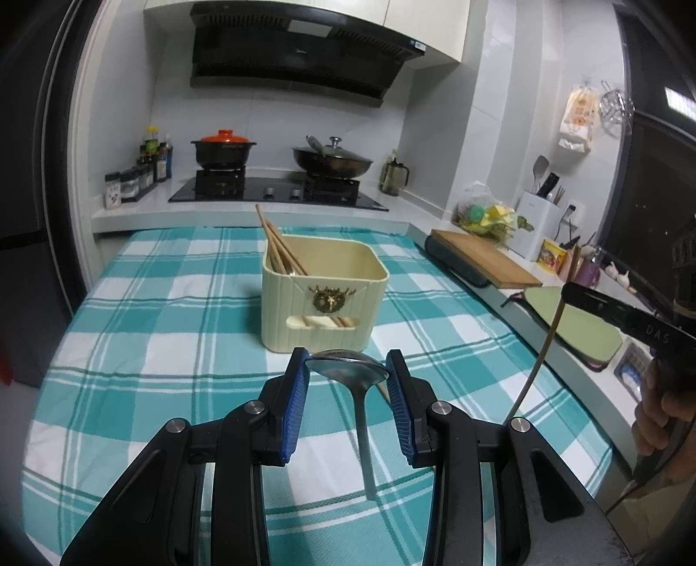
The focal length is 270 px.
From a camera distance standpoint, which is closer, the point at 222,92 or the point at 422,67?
the point at 222,92

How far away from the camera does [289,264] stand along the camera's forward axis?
0.381 metres

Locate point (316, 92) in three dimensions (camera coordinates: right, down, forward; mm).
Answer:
(-133, -908, 998)

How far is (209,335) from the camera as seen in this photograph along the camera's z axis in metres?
0.350

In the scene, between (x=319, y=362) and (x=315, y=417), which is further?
(x=315, y=417)

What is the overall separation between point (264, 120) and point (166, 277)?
930 mm

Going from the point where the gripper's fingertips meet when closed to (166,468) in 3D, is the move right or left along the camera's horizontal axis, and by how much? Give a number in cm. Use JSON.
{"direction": "left", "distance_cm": 4.6}

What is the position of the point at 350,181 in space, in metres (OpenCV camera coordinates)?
(0.018, -0.412, 0.978)

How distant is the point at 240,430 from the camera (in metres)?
0.065

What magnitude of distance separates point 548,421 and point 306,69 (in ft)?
4.327

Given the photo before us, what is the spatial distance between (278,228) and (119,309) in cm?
48.4

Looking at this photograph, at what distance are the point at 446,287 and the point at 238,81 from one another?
118.1cm

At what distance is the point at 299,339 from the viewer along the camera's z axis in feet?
1.144

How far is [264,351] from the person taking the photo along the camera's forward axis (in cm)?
35.2

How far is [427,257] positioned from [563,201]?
0.649 m

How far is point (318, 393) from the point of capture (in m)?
0.312

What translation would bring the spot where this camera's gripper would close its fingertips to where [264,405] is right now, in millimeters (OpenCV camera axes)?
(-26, 2, -53)

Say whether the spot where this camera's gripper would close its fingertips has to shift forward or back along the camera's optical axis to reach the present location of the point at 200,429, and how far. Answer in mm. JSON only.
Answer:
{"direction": "back", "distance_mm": 64}

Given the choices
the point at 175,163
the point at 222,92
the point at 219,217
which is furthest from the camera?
the point at 175,163

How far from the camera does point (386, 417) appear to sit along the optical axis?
0.297 meters

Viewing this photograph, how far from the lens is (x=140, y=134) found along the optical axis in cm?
71.2

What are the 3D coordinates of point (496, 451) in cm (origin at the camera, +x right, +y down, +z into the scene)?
(4.5, 4.9, 6.0)

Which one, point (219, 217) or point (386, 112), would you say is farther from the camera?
point (386, 112)

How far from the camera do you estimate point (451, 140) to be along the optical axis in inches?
36.01

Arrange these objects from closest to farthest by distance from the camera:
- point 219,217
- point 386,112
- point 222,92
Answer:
point 219,217, point 222,92, point 386,112

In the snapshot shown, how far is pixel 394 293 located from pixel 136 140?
110.0 cm

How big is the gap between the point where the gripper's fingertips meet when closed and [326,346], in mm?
241
